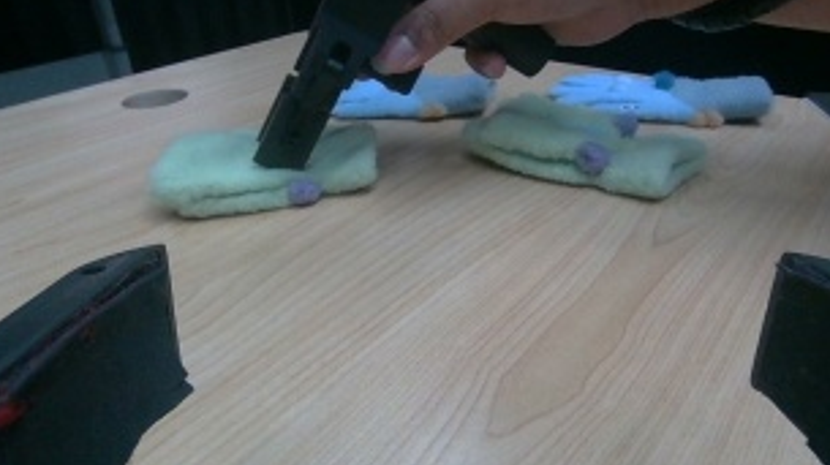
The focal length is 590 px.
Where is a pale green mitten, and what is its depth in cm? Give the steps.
Location: (548, 140)
Endpoints: (475, 121), (691, 175)
Apparent size = √((691 − 475)² + (175 − 121)²) = 223 px
Physical size ≈ 11.2 cm
Distance from the camera = focal length × physical size / apparent size = 590 × 11.2 / 223 = 29.6 cm
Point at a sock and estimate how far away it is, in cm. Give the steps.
Location: (208, 178)
Endpoints: (150, 176), (373, 167)
Apparent size = √((373 − 150)² + (176 − 167)²) = 223 px
Physical size ≈ 10.6 cm
Distance from the camera = focal length × physical size / apparent size = 590 × 10.6 / 223 = 28.0 cm
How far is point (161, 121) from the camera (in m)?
0.416
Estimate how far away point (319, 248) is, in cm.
25.9
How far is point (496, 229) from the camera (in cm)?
26.7
